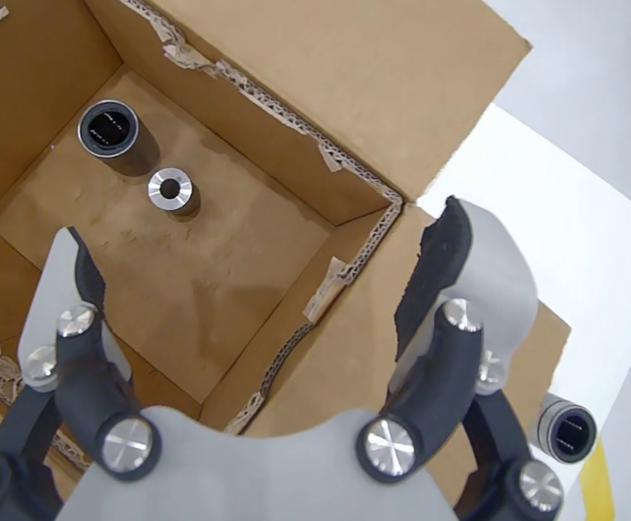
What's the 3D distance the point at (330, 463) to the point at (538, 371) in inches? The point at (330, 463) and the point at (538, 371) are 8 in apart.
Using depth, how far is the point at (441, 265) from the point at (173, 70) in inches? The vector from the point at (441, 265) to the point at (173, 70) has a length of 10 in.
Judging from the image, how far is the point at (274, 252) from the point at (539, 275) in inches? From the point at (274, 252) to the point at (539, 275) it is 12 in.
Is the point at (539, 275) farther from the camera than the point at (173, 70)? Return a boolean. True
Along the viewing direction, how far away is the point at (495, 238) in inches? Seen from the camera, the point at (495, 238) lies at a depth of 4 in.
what depth is the point at (274, 252) at
Measure in inches. The estimated depth of the point at (274, 252) from the camera is 14 in.
Tell me the distance from the viewpoint to the point at (441, 265). Measure in inches. From the lens, the point at (441, 265) is about 4 in away.
